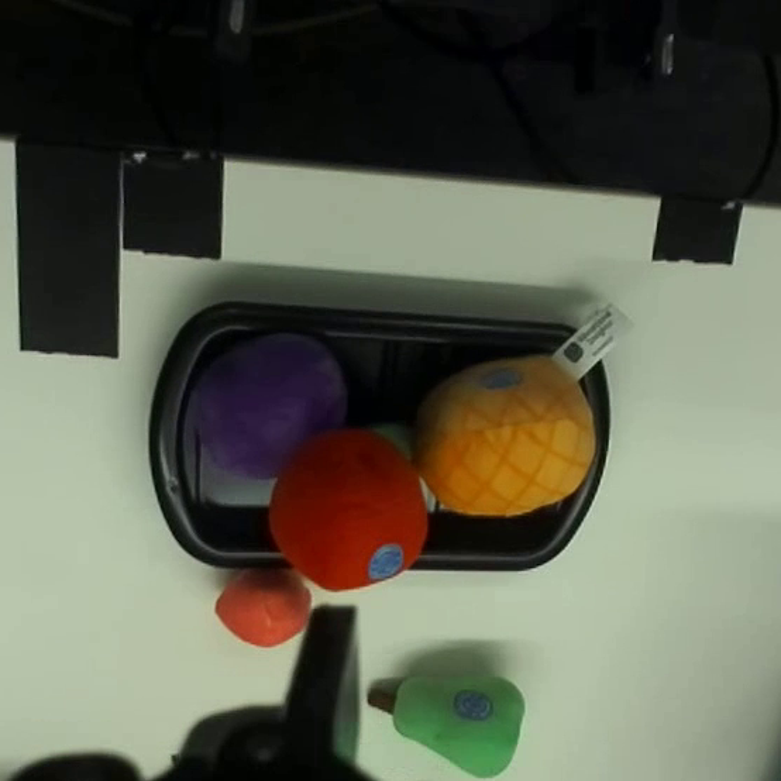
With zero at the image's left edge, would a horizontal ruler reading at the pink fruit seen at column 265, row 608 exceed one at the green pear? no
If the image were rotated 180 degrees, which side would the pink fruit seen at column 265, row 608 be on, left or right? right
